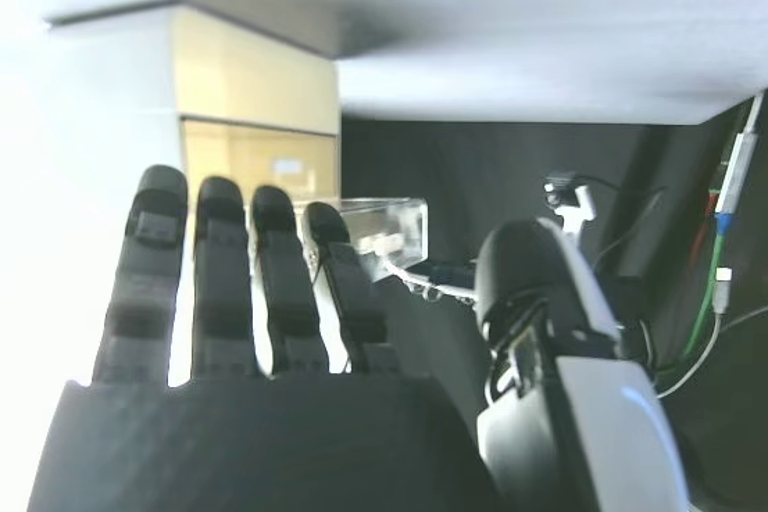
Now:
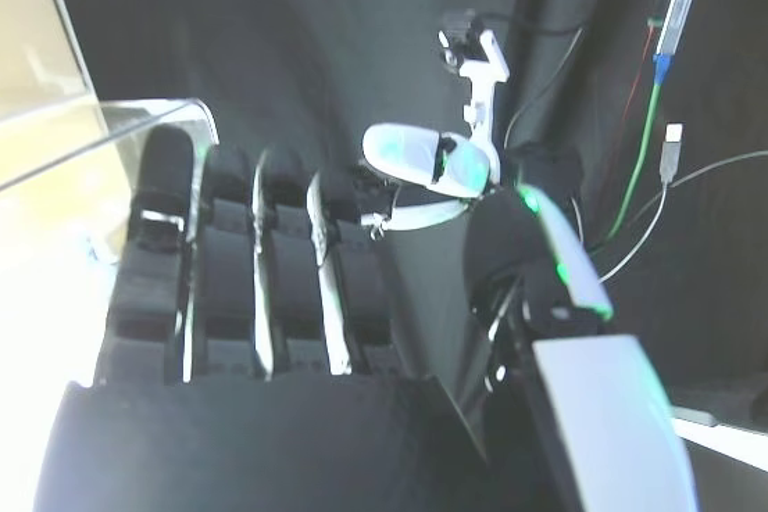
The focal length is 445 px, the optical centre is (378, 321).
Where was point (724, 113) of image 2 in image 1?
out of view
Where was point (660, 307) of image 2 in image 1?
out of view
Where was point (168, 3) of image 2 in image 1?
[358, 157]
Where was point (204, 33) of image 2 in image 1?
[379, 179]
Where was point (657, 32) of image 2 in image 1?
[716, 197]
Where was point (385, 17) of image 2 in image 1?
[516, 179]
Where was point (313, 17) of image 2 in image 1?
[460, 175]
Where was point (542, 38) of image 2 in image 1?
[647, 203]
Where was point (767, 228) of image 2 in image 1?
out of view
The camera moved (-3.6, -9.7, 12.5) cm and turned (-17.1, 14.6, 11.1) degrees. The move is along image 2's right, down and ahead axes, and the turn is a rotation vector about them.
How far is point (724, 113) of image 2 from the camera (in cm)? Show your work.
Match in image 1: out of view, so can't triangulate
Depth by eye ≈ 76.5 cm
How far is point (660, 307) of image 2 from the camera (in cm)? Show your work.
Match in image 1: out of view, so can't triangulate
Depth by eye ≈ 101.6 cm
